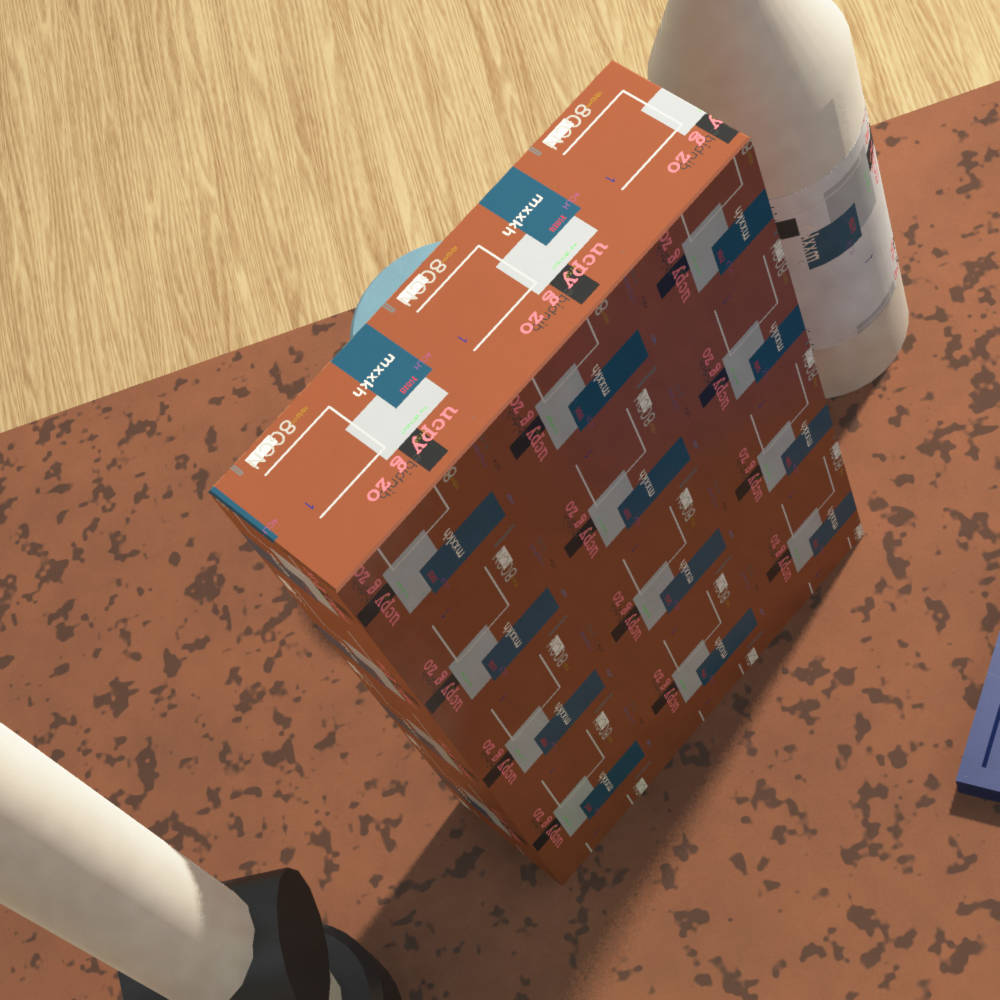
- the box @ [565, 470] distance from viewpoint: 72.3 cm.
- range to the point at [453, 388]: 68.4 cm.
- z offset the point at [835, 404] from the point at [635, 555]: 17.5 cm.
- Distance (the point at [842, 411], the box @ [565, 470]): 27.2 cm.
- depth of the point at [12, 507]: 105.7 cm.
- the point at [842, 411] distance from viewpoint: 96.3 cm.
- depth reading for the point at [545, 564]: 74.6 cm.
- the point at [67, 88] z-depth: 204.6 cm.
